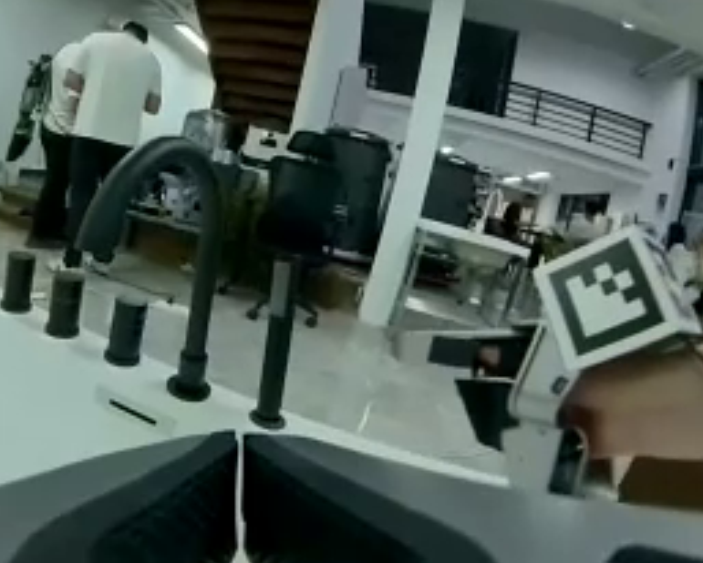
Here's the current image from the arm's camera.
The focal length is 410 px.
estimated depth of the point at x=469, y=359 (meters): 0.3
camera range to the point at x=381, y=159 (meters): 3.3
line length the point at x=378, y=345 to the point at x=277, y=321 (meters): 2.3
